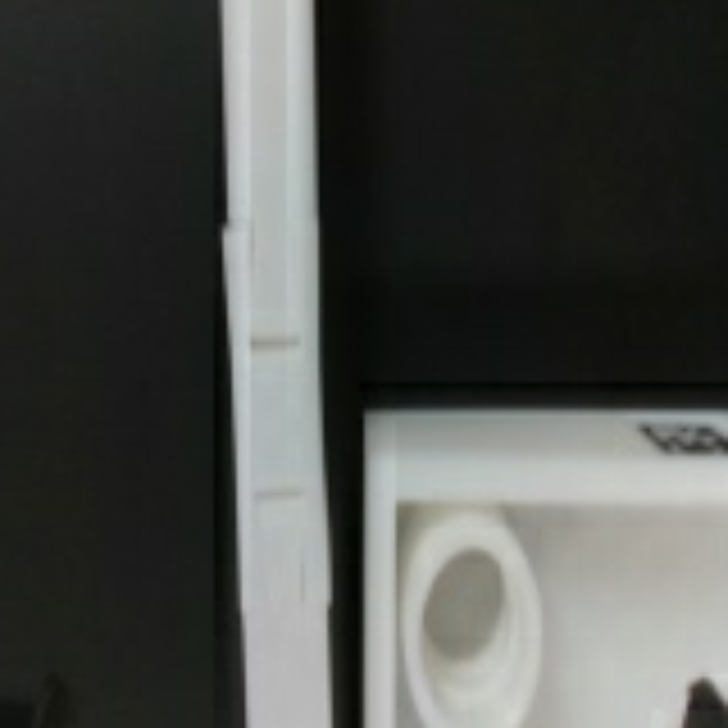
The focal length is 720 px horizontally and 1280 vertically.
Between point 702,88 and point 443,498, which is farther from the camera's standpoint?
point 702,88

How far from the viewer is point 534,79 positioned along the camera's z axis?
0.623 ft

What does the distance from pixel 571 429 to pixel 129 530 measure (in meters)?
0.12

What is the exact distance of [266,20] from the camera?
156 mm

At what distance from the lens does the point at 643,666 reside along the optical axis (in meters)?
0.20

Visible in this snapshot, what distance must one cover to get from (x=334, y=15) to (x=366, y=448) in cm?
6.3

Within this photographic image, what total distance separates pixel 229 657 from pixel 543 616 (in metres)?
0.09

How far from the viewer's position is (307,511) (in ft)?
0.56

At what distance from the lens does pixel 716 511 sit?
19.9 cm

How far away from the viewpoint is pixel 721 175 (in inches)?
7.67

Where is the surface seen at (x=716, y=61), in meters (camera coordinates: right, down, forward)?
(0.091, -0.044, 0.192)

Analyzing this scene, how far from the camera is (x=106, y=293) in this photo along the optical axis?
18.8cm

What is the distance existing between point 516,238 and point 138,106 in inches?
3.98

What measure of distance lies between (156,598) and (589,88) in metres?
0.14

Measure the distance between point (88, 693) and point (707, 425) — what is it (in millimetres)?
171

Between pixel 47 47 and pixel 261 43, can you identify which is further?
pixel 47 47

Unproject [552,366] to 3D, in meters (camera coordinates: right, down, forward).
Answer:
(0.051, 0.000, 0.196)

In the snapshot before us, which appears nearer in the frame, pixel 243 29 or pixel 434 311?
pixel 243 29

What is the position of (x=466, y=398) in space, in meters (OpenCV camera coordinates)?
(0.028, 0.005, 0.196)

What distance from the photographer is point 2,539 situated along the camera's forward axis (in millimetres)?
192

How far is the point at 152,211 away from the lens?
18.7 centimetres
